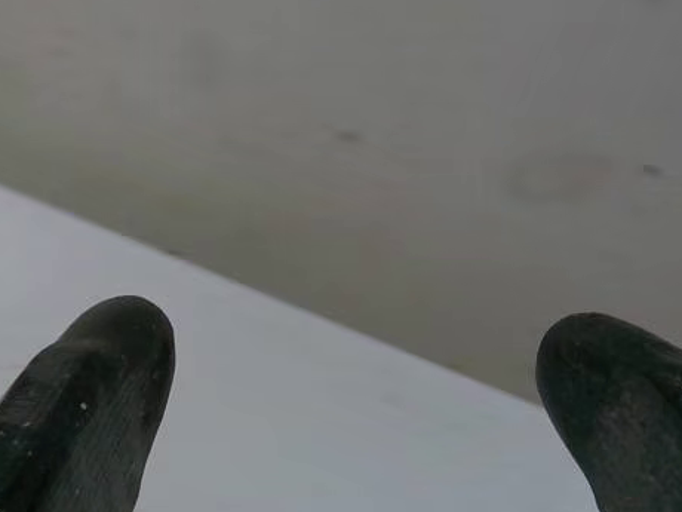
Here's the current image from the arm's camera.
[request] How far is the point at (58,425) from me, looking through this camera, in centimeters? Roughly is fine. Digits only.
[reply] 6
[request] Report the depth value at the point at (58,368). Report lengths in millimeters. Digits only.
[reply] 69
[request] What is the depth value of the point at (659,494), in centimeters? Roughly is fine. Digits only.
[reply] 7
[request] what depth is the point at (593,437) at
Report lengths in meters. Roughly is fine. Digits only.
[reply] 0.09
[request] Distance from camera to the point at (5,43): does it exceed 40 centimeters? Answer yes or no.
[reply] Yes
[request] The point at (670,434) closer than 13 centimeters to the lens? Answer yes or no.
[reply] Yes
